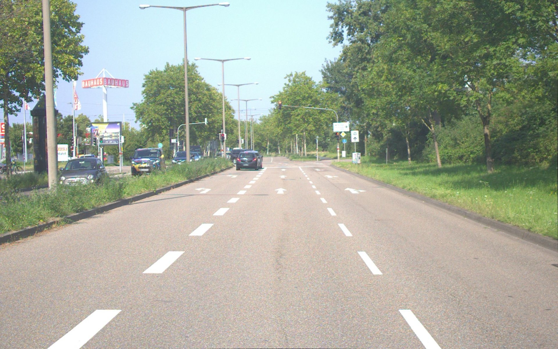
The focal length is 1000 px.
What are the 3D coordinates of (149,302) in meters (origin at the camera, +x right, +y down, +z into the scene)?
(-1.37, 1.39, 10.66)

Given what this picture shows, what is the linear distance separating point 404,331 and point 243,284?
3.63 metres

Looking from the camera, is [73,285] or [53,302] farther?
[73,285]

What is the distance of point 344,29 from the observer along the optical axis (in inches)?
3085

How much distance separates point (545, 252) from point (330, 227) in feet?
20.2

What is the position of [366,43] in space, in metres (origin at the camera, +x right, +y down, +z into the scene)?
(6.82, -9.66, 76.20)

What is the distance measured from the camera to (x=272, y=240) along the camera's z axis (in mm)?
18177

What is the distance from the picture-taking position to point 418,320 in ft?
31.3

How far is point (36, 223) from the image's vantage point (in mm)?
18981

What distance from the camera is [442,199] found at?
29.8 metres

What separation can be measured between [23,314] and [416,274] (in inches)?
215

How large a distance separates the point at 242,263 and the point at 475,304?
4748mm

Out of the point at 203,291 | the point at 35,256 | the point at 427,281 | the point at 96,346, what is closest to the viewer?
the point at 96,346

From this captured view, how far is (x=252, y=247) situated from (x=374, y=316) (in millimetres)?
7085

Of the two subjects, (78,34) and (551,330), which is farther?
(78,34)

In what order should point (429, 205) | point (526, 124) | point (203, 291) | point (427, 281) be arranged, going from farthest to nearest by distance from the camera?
point (526, 124), point (429, 205), point (427, 281), point (203, 291)

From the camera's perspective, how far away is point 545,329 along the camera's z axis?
9.00 m

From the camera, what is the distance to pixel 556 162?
43620 millimetres

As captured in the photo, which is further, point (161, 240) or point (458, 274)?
point (161, 240)

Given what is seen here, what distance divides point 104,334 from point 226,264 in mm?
5598

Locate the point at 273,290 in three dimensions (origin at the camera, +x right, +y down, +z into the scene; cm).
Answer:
(-5, 138, 1157)

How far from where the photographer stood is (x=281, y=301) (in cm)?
1077

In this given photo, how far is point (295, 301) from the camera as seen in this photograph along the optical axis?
10775 mm
